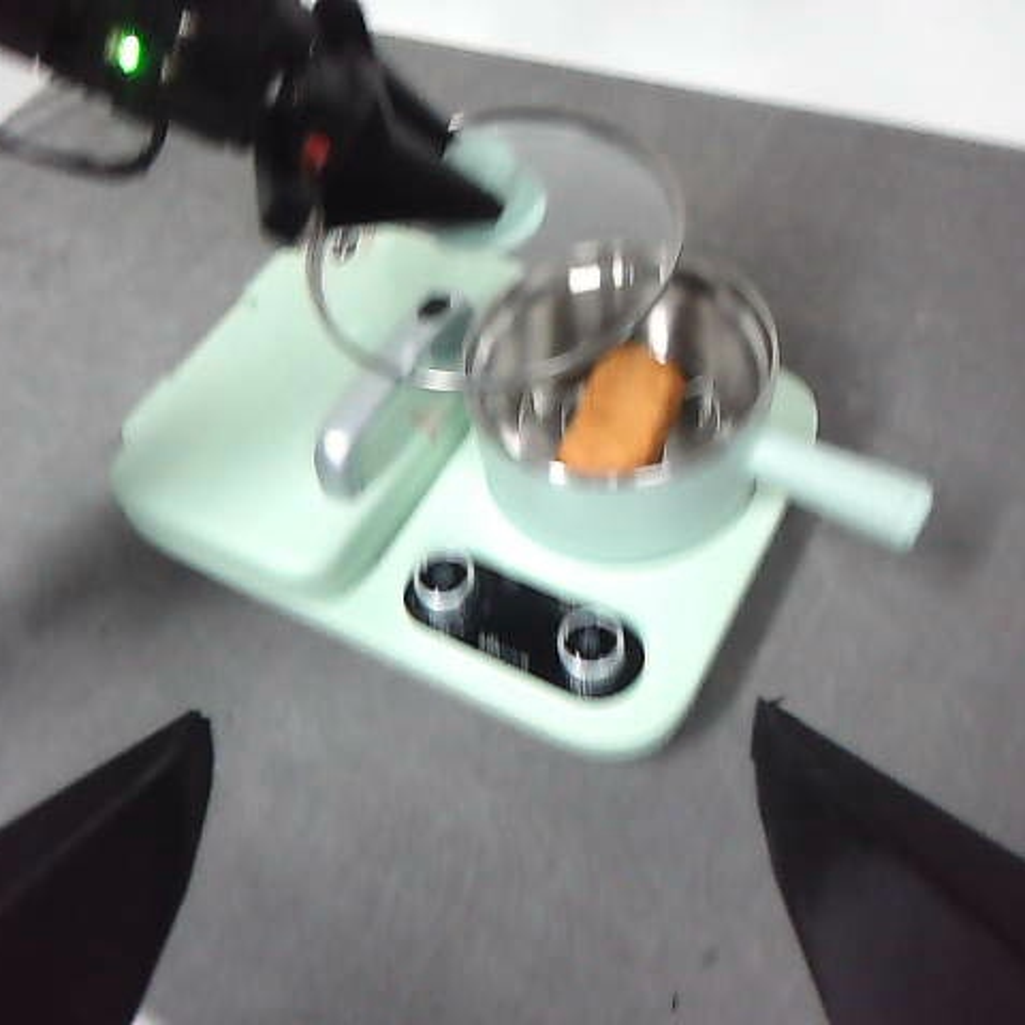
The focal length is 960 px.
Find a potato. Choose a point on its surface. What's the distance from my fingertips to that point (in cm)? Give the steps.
Where the fingertips would meet: at (488, 740), depth ≈ 12.3 cm
Potato: at (620, 408), depth ≈ 46.4 cm
Forward = object depth - fingertip depth = 46.4 - 12.3 = 34.1 cm
Right of the fingertips ≈ 6.6 cm
Down from the fingertips ≈ -7.8 cm
Distance = sqrt(forward^2 + right^2 + down^2) = sqrt(34.1^2 + 6.6^2 + (-7.8)^2) = 35.6 cm
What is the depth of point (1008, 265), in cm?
66.3
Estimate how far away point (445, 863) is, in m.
0.495
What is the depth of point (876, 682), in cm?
51.7
